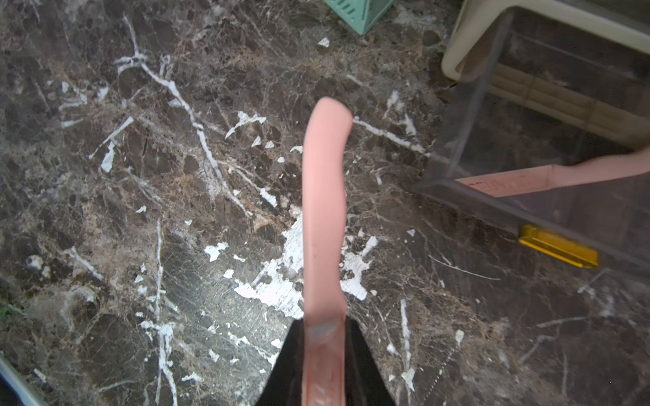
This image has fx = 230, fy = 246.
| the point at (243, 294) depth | 21 centimeters |
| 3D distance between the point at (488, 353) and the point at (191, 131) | 34 centimeters |
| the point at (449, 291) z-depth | 21 centimeters |
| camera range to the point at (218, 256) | 21 centimeters |
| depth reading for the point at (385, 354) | 21 centimeters |
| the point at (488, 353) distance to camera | 20 centimeters |
